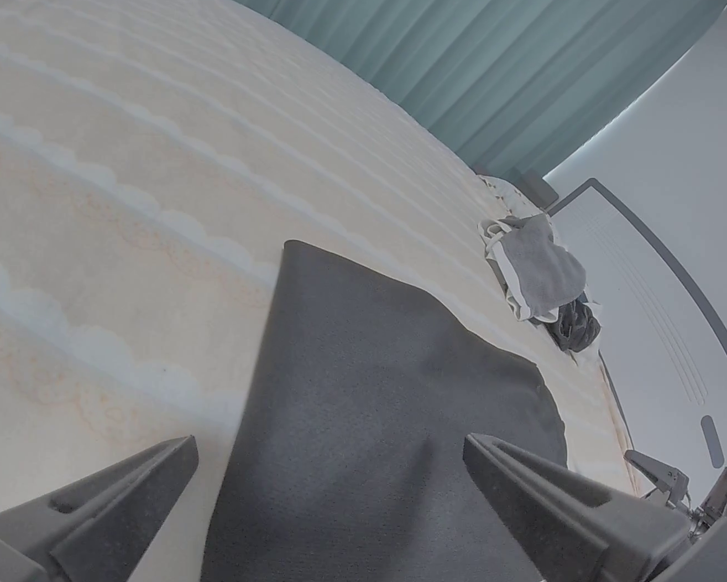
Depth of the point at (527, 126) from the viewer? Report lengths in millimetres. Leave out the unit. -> 1405
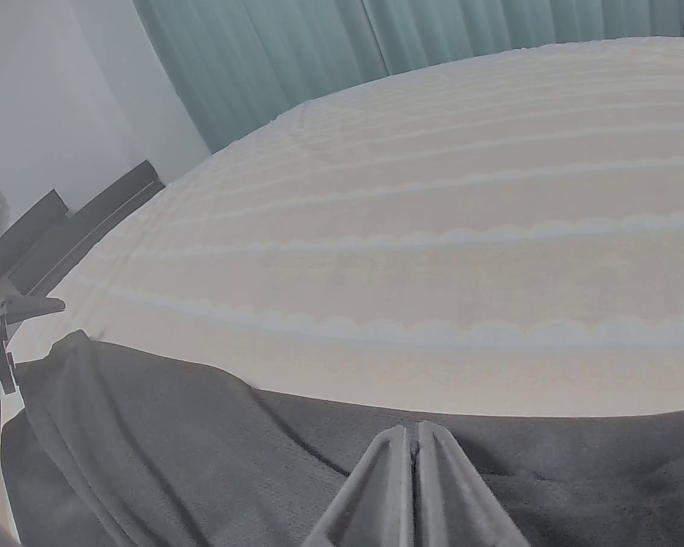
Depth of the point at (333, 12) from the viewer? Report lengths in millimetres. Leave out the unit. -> 1263
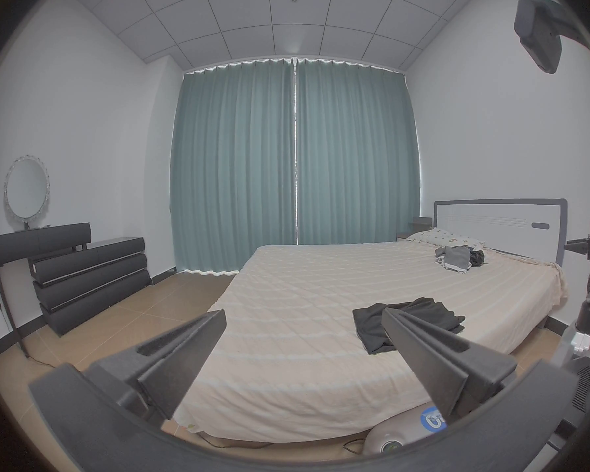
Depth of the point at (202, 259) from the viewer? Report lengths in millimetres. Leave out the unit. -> 2069
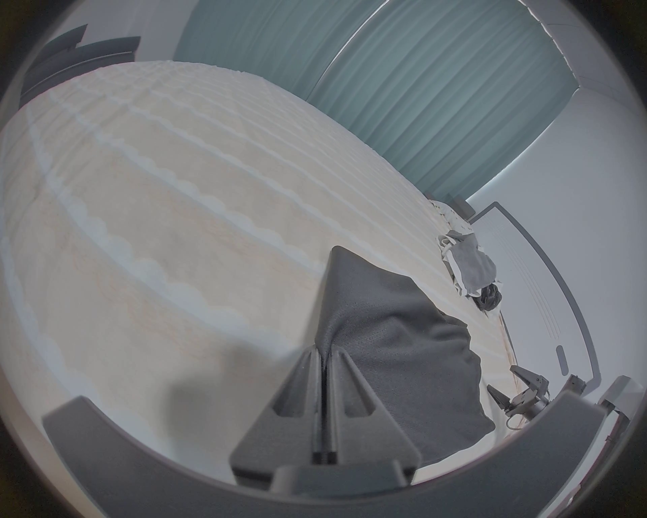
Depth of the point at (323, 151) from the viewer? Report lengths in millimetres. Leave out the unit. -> 367
